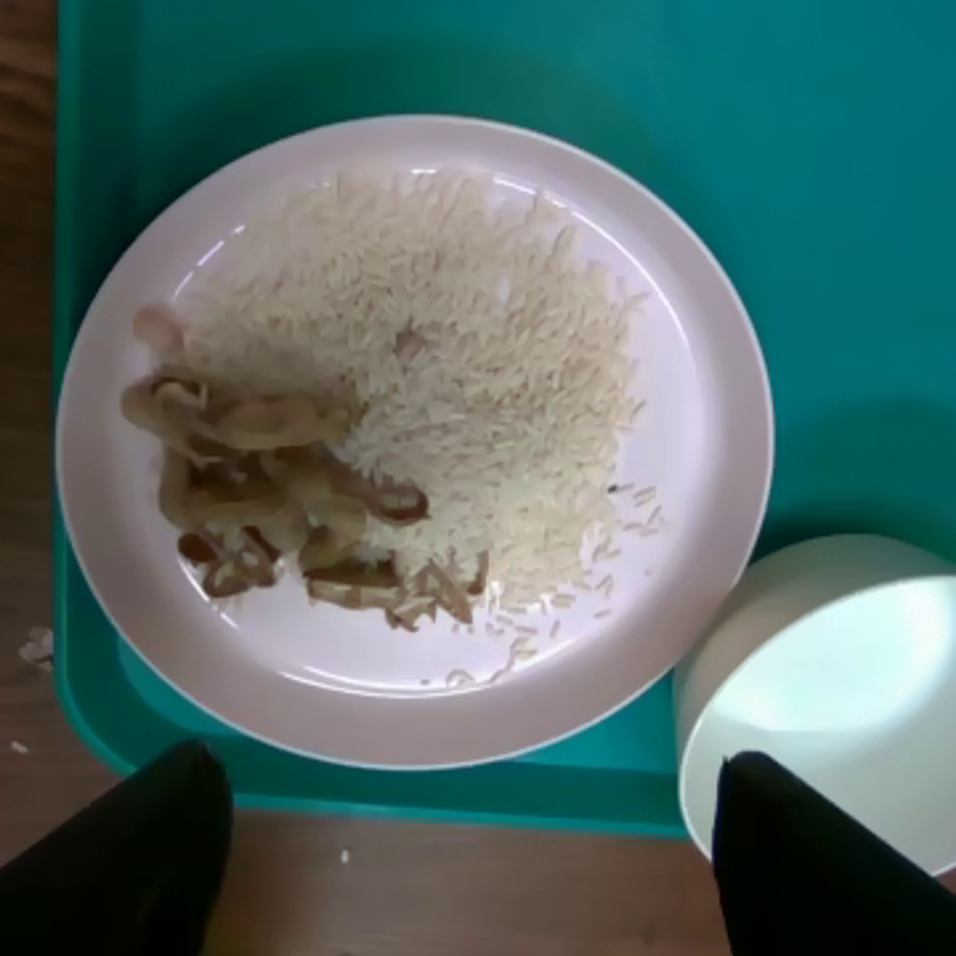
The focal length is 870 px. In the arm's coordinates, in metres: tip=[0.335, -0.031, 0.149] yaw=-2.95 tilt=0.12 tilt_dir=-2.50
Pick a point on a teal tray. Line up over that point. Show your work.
Teal tray: at (898, 216)
Going straight down, the gripper lands at: (417, 405)
Offset right in the image ≈ 0.130 m
Offset up in the image ≈ 0.044 m
Image right, in the arm's axes = (cos(yaw), sin(yaw)) = (cos(-2.95), sin(-2.95)) = (-0.982, -0.190)
Image up, in the arm's axes = (-sin(yaw), cos(yaw)) = (0.190, -0.982)
Move = offset right × image right + offset up × image up = 0.130 × (-0.982, -0.190) + 0.044 × (0.190, -0.982) = (-0.119, -0.068) m
New position = tip + move = (0.335, -0.031) + (-0.119, -0.068) = (0.216, -0.099) m
Distance to move = √((-0.119)² + (-0.068)²) = 0.137 m
Lined up already (within 0.02 m)? 0.137 ≥ 0.02, so no
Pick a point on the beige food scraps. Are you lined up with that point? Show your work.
Beige food scraps: at (274, 492)
Going straight down, the gripper lands at: (417, 405)
Offset right in the image ≈ -0.037 m
Offset up in the image ≈ -0.020 m
Image right, in the arm's axes = (cos(yaw), sin(yaw)) = (cos(-2.95), sin(-2.95)) = (-0.982, -0.190)
Image up, in the arm's axes = (-sin(yaw), cos(yaw)) = (0.190, -0.982)
Move = offset right × image right + offset up × image up = -0.037 × (-0.982, -0.190) + (-0.020) × (0.190, -0.982) = (0.033, 0.027) m
New position = tip + move = (0.335, -0.031) + (0.033, 0.027) = (0.368, -0.004) m
Distance to move = √(0.033² + 0.027²) = 0.043 m
Lined up (within 0.02 m)? 0.043 ≥ 0.02, so no
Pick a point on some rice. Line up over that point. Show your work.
Rice: at (418, 359)
Going straight down, the gripper lands at: (417, 405)
Offset right in the image ≈ 0.001 m
Offset up in the image ≈ 0.011 m
Image right, in the arm's axes = (cos(yaw), sin(yaw)) = (cos(-2.95), sin(-2.95)) = (-0.982, -0.190)
Image up, in the arm's axes = (-sin(yaw), cos(yaw)) = (0.190, -0.982)
Move = offset right × image right + offset up × image up = 0.001 × (-0.982, -0.190) + 0.011 × (0.190, -0.982) = (0.001, -0.011) m
New position = tip + move = (0.335, -0.031) + (0.001, -0.011) = (0.336, -0.042) m
Distance to move = √(0.001² + (-0.011)²) = 0.011 m
Lined up already (within 0.02 m)? 0.011 < 0.02, so yes
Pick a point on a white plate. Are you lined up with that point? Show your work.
White plate: at (713, 455)
Going straight down, the gripper lands at: (417, 405)
Offset right in the image ≈ 0.082 m
Offset up in the image ≈ -0.019 m
Image right, in the arm's axes = (cos(yaw), sin(yaw)) = (cos(-2.95), sin(-2.95)) = (-0.982, -0.190)
Image up, in the arm's axes = (-sin(yaw), cos(yaw)) = (0.190, -0.982)
Move = offset right × image right + offset up × image up = 0.082 × (-0.982, -0.190) + (-0.019) × (0.190, -0.982) = (-0.084, 0.003) m
New position = tip + move = (0.335, -0.031) + (-0.084, 0.003) = (0.251, -0.028) m
Distance to move = √((-0.084)² + 0.003²) = 0.084 m
Lined up (within 0.02 m)? 0.084 ≥ 0.02, so no
